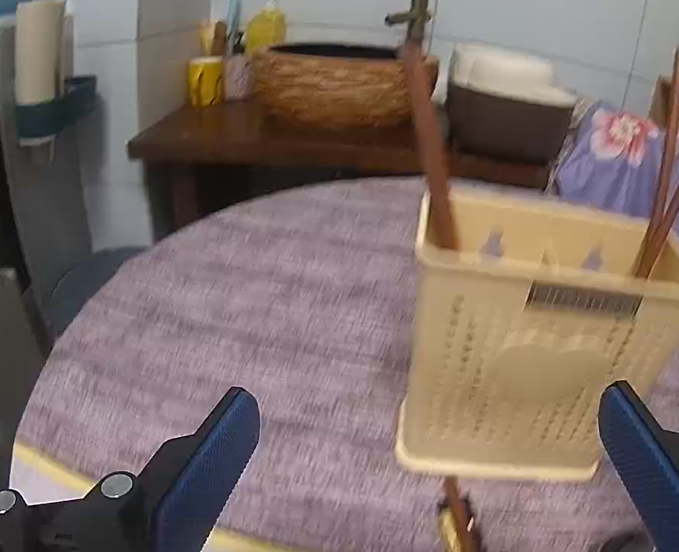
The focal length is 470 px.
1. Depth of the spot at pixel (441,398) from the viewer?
Approx. 0.229 m.
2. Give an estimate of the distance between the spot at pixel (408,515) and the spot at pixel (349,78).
Approx. 0.686 m.
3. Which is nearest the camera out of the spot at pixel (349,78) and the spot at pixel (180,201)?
The spot at pixel (349,78).
